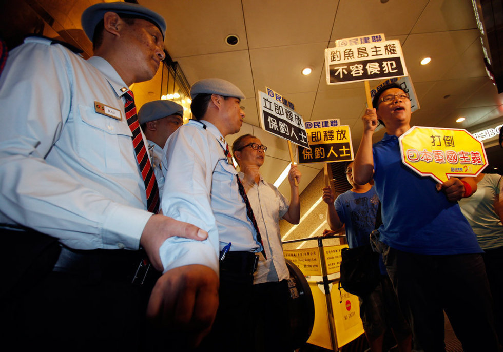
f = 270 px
Can you measure the yellow octagonal placard at <442, 152> to point <274, 301>? Measure in cm. Roughly is fine. Answer in JSON.

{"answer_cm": 124}

What's the camera's distance to the striped red and black necktie at <141, 155>? Measure in cm. Roughly is fine. Answer in JSON.

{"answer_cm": 93}

Determine whether the yellow octagonal placard at <442, 152> is positioned at a distance of less than 200 centimeters from the camera. Answer in JSON.

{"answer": true}

